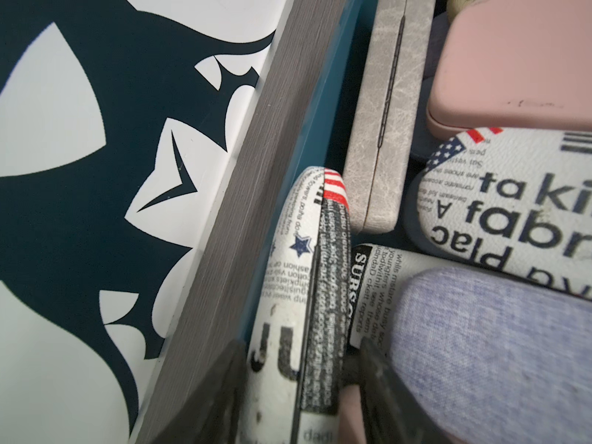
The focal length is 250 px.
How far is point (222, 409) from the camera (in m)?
0.06
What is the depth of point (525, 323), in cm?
9.0
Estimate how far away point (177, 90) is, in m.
0.26
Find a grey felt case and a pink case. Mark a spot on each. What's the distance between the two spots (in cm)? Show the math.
Grey felt case: at (379, 147), depth ≈ 13.4 cm
Pink case: at (542, 63), depth ≈ 11.1 cm
Gap in the image plane ≈ 7.1 cm
Depth gap = 13.4 − 11.1 = 2.3 cm
Total distance = √(gap in the image plane² + depth gap²) = √(7.1² + 2.3²) = 7.5 cm
